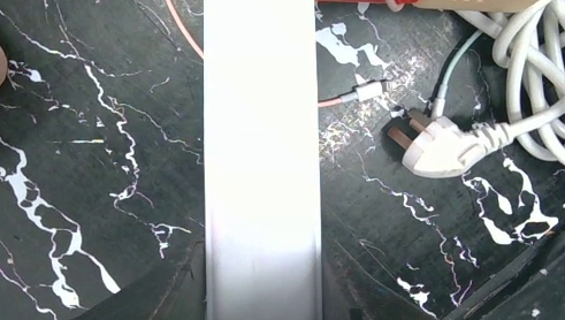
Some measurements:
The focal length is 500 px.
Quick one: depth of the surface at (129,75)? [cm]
27.6 centimeters

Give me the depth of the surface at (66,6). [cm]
26.5 centimeters

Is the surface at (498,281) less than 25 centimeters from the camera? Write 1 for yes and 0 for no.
0

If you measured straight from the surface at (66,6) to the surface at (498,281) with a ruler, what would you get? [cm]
31.1 centimeters

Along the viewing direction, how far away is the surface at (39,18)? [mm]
265 millimeters

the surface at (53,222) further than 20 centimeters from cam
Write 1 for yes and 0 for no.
1

